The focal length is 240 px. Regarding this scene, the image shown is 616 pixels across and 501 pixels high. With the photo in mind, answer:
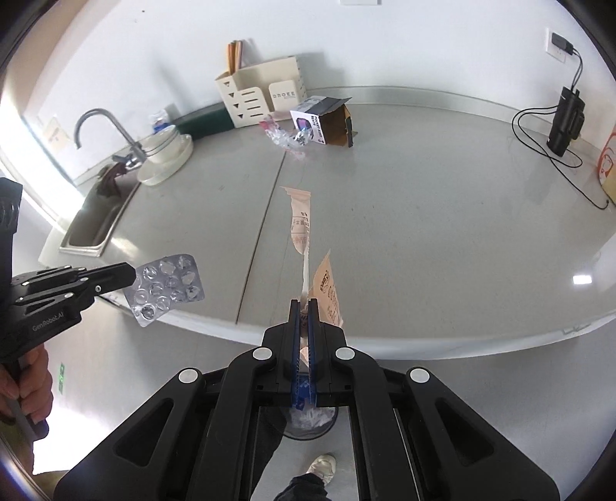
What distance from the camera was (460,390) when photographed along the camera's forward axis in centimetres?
71.6

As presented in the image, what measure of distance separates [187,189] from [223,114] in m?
0.247

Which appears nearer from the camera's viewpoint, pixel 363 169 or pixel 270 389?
pixel 270 389

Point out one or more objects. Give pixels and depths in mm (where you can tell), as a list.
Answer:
- trash bin (310,422): 693 mm
- torn strip (300,224)
- tan snack wrapper (327,293): 148 mm

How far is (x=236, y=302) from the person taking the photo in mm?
318

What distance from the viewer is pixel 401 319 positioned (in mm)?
263

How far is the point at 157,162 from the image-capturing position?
0.534 m

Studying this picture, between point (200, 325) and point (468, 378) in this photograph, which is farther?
point (468, 378)

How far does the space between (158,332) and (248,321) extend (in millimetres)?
1260

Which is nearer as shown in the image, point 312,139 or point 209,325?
point 209,325

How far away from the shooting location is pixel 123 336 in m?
1.203

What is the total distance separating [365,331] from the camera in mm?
266

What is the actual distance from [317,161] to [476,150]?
1.160 ft

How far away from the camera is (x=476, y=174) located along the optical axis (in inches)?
13.67

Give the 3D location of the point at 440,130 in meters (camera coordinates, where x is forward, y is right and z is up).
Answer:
(0.428, 0.308, 0.280)

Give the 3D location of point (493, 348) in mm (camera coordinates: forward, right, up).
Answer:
(221, 248, -127)

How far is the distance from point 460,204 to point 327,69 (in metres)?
0.465

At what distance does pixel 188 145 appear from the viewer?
21.71 inches
